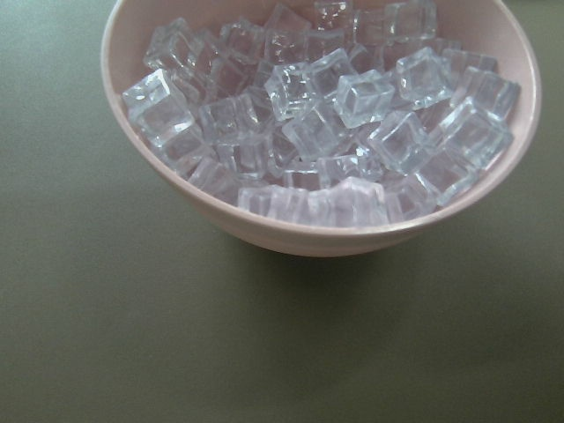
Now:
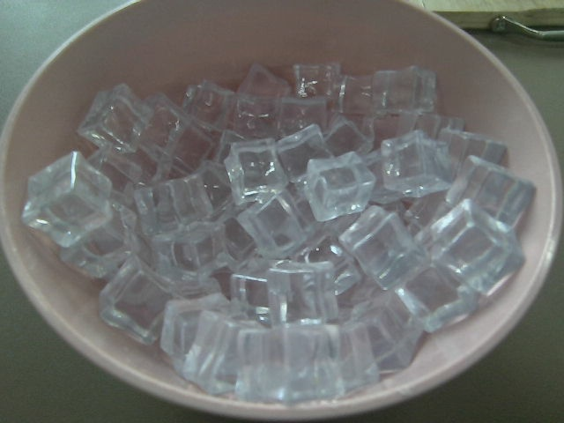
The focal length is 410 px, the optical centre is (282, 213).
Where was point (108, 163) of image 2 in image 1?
[173, 89]
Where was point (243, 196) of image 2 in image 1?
[284, 112]
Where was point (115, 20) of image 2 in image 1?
out of view
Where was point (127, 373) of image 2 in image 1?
[241, 210]
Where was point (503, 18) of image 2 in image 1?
out of view
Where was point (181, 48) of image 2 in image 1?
out of view
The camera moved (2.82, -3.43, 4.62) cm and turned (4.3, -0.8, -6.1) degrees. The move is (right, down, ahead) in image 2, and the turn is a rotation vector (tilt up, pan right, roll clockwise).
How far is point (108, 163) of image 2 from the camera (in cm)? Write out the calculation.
In image 1: (173, 89)
Lens distortion: small
Without the rotation = (173, 89) rotated by (-4.3, 0.8, 6.1) degrees = (193, 112)
Disparity in x = 193 - 108 = 85 px
Pixels from centre = 193 - 282 = -89 px
Depth = (focal length * move right - pixels from centre * move ahead) / disparity = (410 * 2.82 - (-89) * 4.62) / 85 = (1156.2 - (-411.18)) / 85 = 1567.38 / 85 = 18.4 cm
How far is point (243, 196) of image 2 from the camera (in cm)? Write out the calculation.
In image 1: (284, 112)
Lens distortion: small
Without the rotation = (284, 112) rotated by (-4.3, 0.8, 6.1) degrees = (299, 145)
Disparity in x = 299 - 243 = 56 px
Pixels from centre = 299 - 282 = 17 px
Depth = (focal length * move right - pixels from centre * move ahead) / disparity = (410 * 2.82 - 17 * 4.62) / 56 = (1156.2 - 78.54) / 56 = 1077.66 / 56 = 19.2 cm
